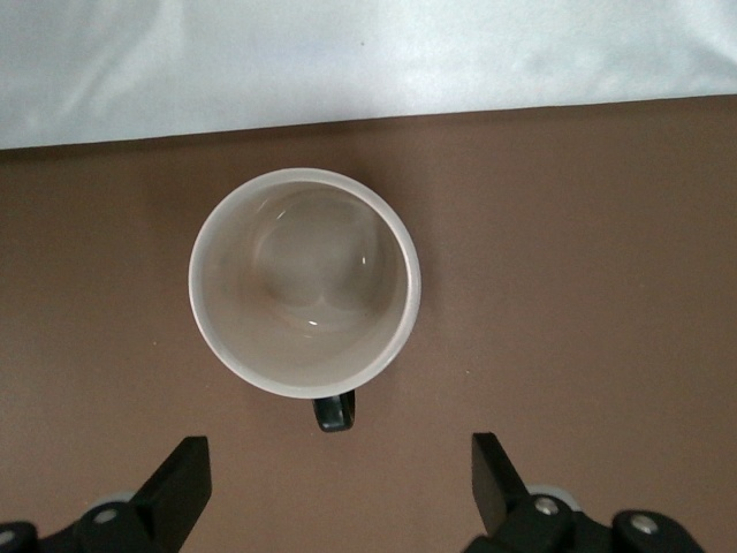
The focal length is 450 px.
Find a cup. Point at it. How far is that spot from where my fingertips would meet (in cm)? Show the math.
Where the fingertips would meet: pixel (341, 440), depth: about 16.4 cm
Cup: pixel (305, 265), depth: about 26.8 cm
Forward = object depth - fingertip depth = 26.8 - 16.4 = 10.4 cm
Right of the fingertips: about -2.8 cm
Down from the fingertips: about -6.7 cm
Total distance = sqrt(forward^2 + right^2 + down^2) = sqrt(10.4^2 + (-2.8)^2 + (-6.7)^2) = 12.7 cm
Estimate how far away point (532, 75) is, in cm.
25.2
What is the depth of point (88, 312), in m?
0.272
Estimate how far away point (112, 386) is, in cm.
27.9
